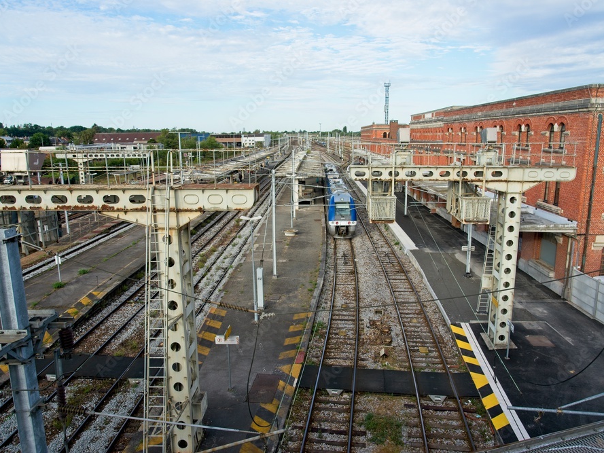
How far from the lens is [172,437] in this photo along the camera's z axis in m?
9.77

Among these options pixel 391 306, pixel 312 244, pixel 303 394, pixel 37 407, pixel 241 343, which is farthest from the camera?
pixel 312 244

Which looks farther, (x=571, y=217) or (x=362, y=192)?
(x=362, y=192)

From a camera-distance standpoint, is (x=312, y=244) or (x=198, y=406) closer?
(x=198, y=406)

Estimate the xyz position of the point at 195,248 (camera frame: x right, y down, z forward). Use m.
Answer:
(-6.53, 1.37, 27.07)

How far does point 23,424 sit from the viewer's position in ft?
21.9

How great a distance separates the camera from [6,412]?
37.1 ft

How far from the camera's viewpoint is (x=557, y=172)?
529 inches

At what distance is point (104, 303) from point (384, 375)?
38.5 feet

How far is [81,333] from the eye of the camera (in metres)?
15.6

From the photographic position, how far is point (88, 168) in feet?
33.9

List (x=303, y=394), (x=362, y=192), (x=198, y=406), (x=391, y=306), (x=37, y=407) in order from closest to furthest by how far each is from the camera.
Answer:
(x=37, y=407) < (x=198, y=406) < (x=303, y=394) < (x=391, y=306) < (x=362, y=192)

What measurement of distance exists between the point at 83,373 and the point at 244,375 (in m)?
4.78

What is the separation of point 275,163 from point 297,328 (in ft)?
108

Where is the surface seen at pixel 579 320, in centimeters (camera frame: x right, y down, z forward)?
(1051, 357, 1653)

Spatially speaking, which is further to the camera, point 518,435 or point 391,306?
point 391,306

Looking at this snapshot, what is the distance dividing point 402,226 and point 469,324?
16329 millimetres

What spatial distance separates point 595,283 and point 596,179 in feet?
14.6

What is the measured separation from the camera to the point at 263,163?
3839cm

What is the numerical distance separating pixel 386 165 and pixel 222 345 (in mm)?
8273

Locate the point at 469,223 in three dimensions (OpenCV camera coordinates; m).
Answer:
(5.60, -0.11, 14.64)

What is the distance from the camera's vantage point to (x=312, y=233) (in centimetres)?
3143

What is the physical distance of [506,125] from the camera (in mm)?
25423
